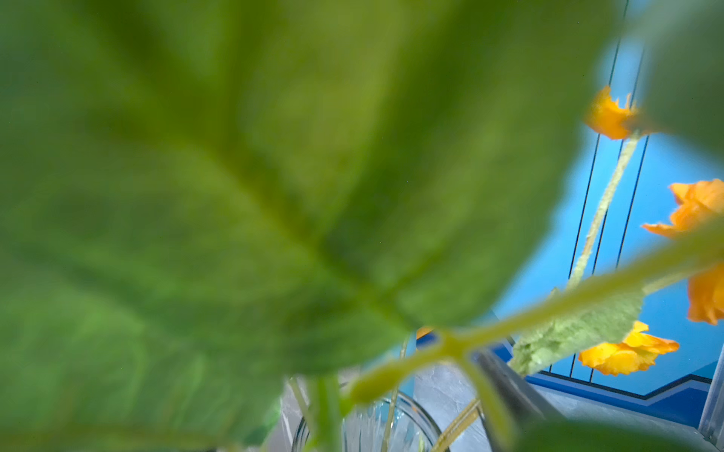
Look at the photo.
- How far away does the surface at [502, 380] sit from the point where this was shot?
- Around 3.2 in
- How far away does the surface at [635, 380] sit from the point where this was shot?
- Around 20.0 in
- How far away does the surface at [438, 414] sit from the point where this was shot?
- Around 17.3 in
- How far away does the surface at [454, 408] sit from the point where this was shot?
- Around 17.8 in
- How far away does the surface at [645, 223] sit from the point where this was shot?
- Around 18.3 in
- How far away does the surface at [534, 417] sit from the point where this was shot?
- Around 2.6 in
